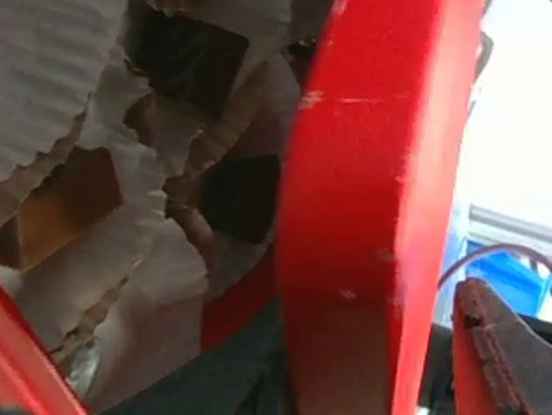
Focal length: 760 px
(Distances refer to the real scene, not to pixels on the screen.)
### The spot at pixel (13, 48) to the spot at pixel (545, 83), how far? A rough figure will do.
~25 inches

### Could you work out the distance between the spot at pixel (168, 103) and the spot at pixel (369, 112)? A rough figure will do.
~5 inches

### What's the camera depth reading for the spot at pixel (168, 103)? A rough figure will do.
~8 inches

### Does the spot at pixel (427, 37) appear closer to the camera than the spot at pixel (11, 205) in this picture? Return a boolean.
true

### Identify whichever of the spot at pixel (305, 279) and the spot at pixel (545, 83) lies farther from the camera.
the spot at pixel (545, 83)

